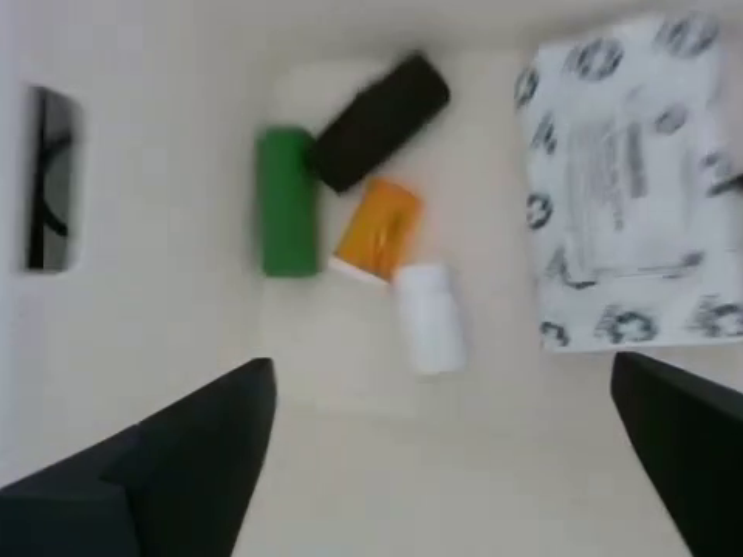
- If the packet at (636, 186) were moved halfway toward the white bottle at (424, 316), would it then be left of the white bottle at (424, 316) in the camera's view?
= no
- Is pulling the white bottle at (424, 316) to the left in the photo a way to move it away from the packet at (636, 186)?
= yes
